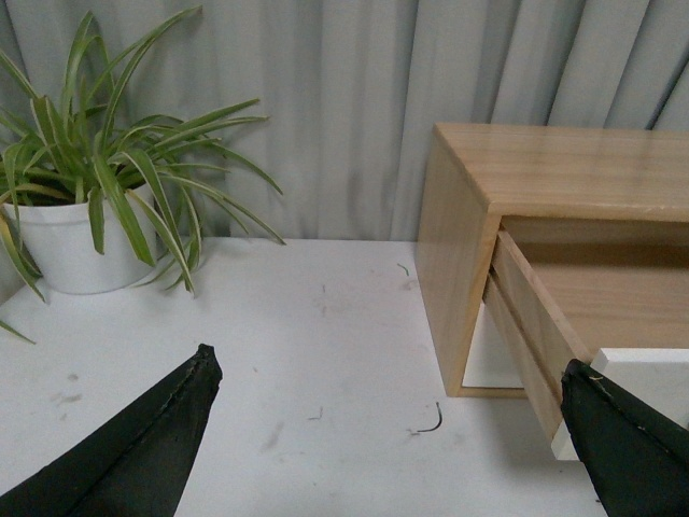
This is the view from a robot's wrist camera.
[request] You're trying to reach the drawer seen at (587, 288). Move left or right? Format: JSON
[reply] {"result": "right"}
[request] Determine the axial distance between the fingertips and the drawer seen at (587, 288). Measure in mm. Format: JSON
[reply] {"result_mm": 258}
